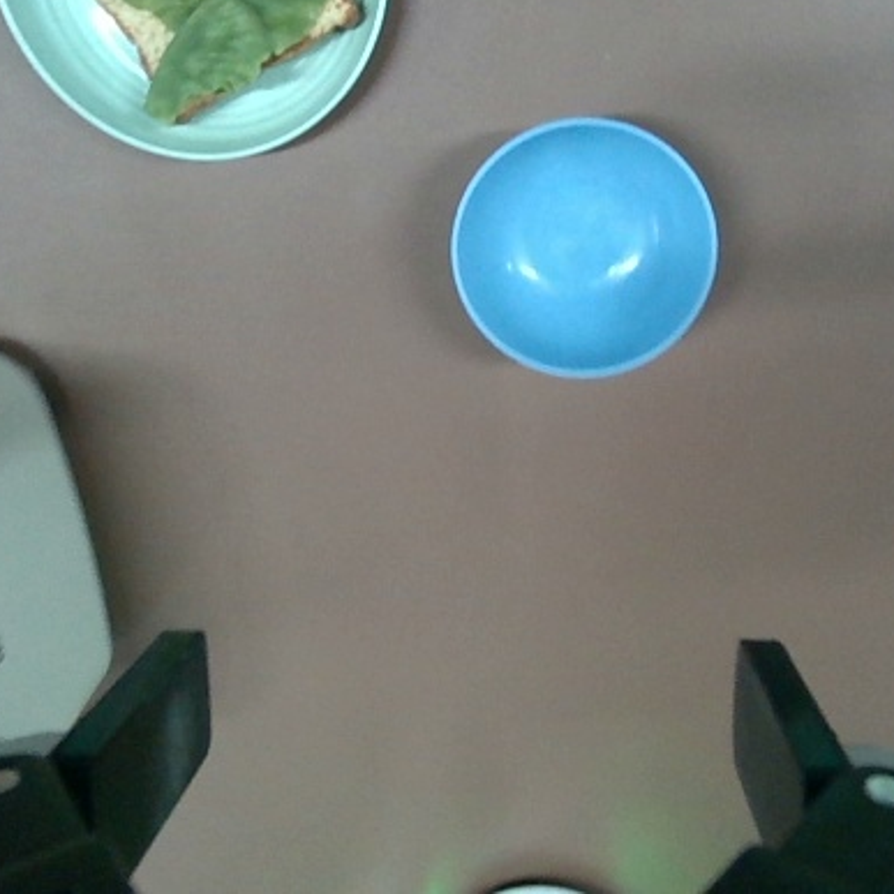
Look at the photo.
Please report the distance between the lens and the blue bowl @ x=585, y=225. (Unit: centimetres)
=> approximately 50.1 cm
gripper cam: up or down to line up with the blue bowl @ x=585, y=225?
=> up
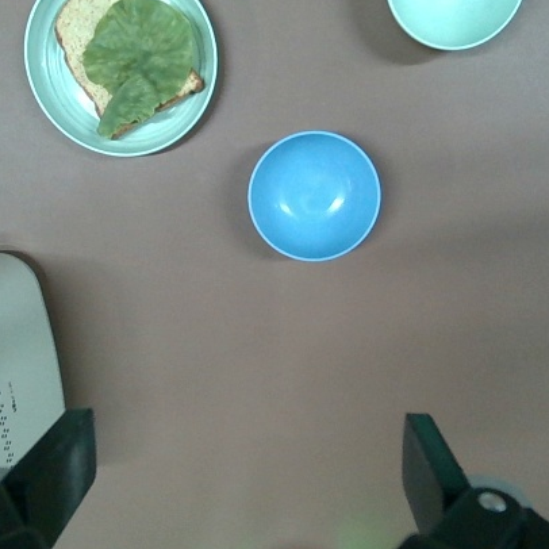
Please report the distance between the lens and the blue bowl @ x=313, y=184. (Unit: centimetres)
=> approximately 58.3 cm
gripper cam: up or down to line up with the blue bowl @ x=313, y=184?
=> up
